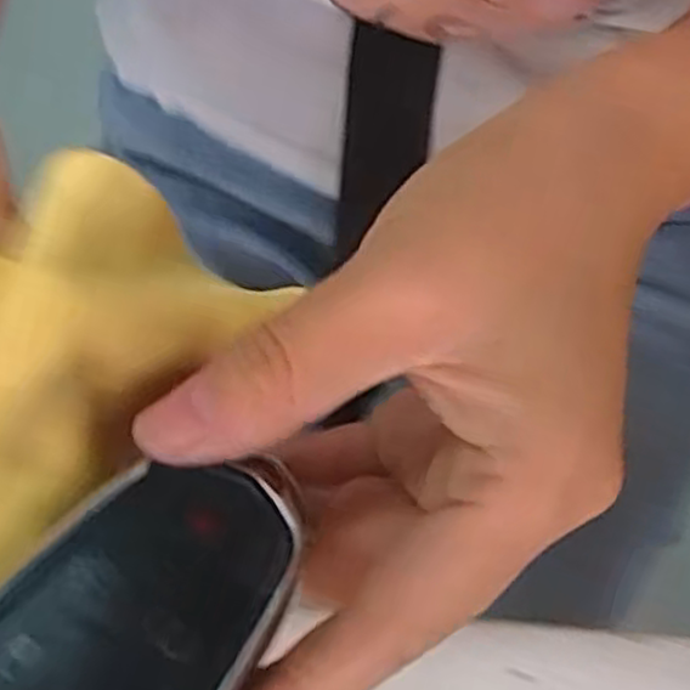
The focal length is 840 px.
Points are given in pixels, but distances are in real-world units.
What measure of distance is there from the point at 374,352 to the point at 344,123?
0.632 feet

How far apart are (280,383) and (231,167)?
0.23 m

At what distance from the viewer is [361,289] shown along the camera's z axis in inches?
5.71

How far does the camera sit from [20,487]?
0.14 metres

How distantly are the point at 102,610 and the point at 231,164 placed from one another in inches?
10.00

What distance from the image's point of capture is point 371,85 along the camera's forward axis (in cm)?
30.5

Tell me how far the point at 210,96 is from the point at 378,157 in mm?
85

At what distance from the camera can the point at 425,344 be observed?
14.3cm

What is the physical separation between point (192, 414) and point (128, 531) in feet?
0.07

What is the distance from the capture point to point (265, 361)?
5.60 inches

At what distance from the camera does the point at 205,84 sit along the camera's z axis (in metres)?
0.35

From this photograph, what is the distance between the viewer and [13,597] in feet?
0.43

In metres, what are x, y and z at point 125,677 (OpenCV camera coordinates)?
(-0.033, 0.051, 0.127)

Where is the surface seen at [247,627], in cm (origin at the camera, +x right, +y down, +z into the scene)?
(-1.5, 4.6, 13.3)

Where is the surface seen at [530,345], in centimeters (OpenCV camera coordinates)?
(3.1, 0.1, 13.8)

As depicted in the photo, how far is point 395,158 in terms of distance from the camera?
0.31 meters

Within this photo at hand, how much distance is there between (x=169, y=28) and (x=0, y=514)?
25.3 cm

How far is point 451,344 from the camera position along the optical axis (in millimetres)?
142
